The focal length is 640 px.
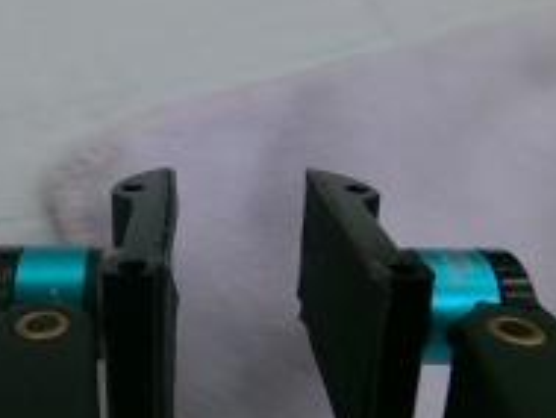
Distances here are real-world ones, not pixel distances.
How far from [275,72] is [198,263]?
0.060 metres

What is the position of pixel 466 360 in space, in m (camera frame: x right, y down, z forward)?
(0.020, 0.016, 0.073)

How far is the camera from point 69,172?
0.123m

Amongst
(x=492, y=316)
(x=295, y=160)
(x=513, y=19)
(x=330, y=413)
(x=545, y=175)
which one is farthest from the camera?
(x=513, y=19)

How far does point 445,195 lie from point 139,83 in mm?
79

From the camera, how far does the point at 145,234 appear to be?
0.260 feet

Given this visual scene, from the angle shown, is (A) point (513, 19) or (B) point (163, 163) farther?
(A) point (513, 19)

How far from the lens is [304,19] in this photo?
178 mm

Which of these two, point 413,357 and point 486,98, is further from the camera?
point 486,98

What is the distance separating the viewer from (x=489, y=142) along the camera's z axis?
181mm

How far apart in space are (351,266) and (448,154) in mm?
96

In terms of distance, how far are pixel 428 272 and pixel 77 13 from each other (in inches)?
4.29

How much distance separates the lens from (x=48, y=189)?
4.70 inches

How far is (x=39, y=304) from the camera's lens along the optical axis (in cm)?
7.0

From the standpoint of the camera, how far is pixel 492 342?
7.2cm

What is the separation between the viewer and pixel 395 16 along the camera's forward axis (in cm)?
19.6

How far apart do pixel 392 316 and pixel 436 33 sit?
0.143 m

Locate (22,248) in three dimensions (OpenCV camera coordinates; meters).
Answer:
(-0.033, 0.005, 0.079)

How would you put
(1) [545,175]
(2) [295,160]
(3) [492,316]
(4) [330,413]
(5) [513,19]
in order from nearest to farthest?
(3) [492,316], (4) [330,413], (2) [295,160], (1) [545,175], (5) [513,19]

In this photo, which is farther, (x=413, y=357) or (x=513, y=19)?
(x=513, y=19)

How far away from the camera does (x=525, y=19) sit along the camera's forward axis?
22.3 centimetres

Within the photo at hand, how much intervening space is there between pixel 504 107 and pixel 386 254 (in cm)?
12.7

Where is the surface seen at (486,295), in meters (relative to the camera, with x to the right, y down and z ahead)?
(0.025, 0.010, 0.082)
